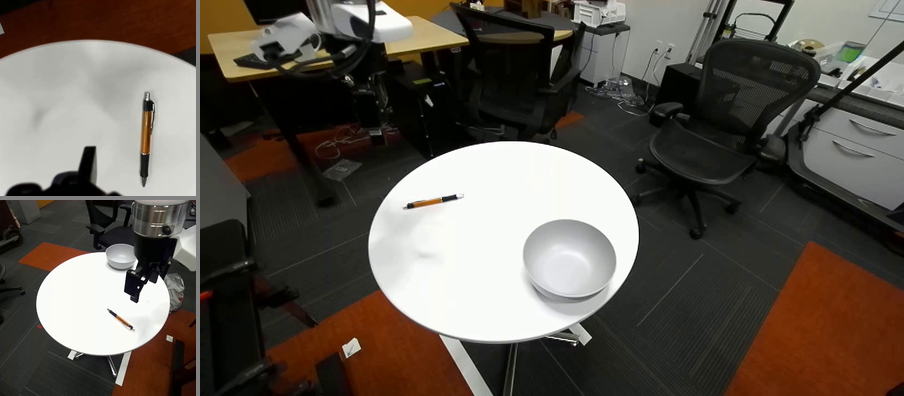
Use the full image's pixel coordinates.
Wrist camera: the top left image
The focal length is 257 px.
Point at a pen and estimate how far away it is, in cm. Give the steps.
Pixel: (146, 134)
Edges: (143, 186), (149, 97)
Apparent size = √((149 - 143)² + (186 - 97)²) = 89 px
Actual size ≈ 13.6 cm
Depth = focal length × actual size / apparent size = 257 × 13.6 / 89 = 39.3 cm
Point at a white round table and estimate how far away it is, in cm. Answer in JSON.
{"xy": [6, 158], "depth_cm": 37.2}
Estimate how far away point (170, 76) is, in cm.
36.6
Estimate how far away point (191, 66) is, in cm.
36.4
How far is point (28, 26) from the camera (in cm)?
102.6
